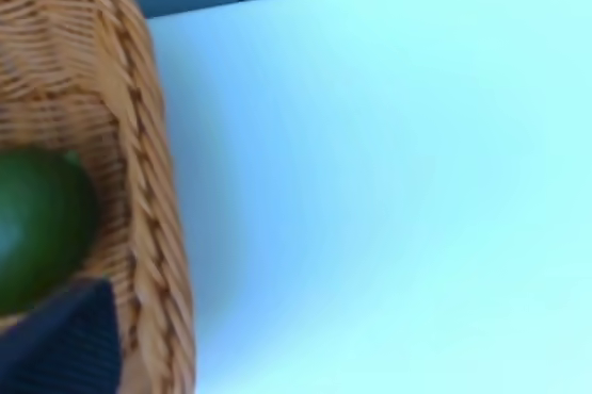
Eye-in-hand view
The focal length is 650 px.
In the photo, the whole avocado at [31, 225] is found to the left of the gripper.
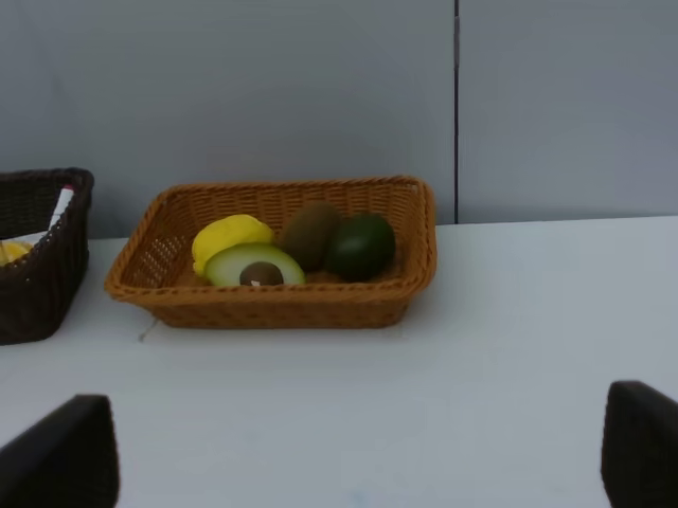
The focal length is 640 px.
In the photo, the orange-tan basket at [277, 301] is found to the left of the gripper.
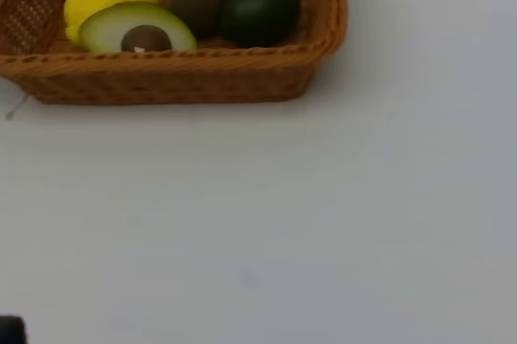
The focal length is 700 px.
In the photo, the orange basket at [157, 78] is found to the left of the gripper.
